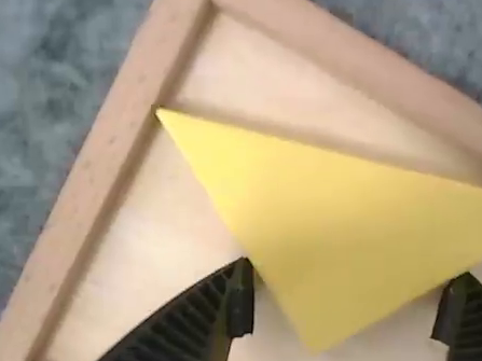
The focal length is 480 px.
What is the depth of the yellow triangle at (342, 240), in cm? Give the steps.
Physical size ≈ 5.0 cm
Endpoints: (316, 349), (362, 159)
Size in the image = sqrt((362 - 316)^2 + (349 - 159)^2) = 195 px
Distance from the camera = focal length * physical size / size in the image = 480 * 5.0 / 195 = 12.3 cm
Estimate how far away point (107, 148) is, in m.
0.119
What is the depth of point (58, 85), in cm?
12.4
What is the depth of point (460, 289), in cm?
11.4
